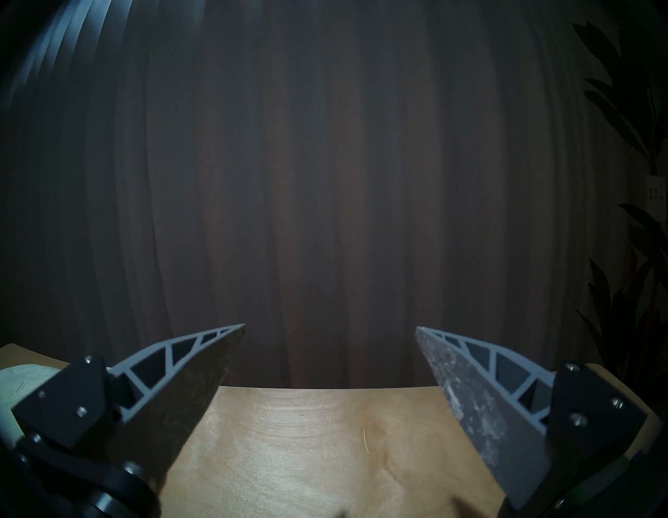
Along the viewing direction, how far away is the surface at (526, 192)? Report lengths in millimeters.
710 mm
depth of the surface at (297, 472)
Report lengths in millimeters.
206 mm
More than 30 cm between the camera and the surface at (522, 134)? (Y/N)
Y
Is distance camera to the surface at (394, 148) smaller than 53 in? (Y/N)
Y
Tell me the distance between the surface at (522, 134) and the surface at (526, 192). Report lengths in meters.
0.180 m
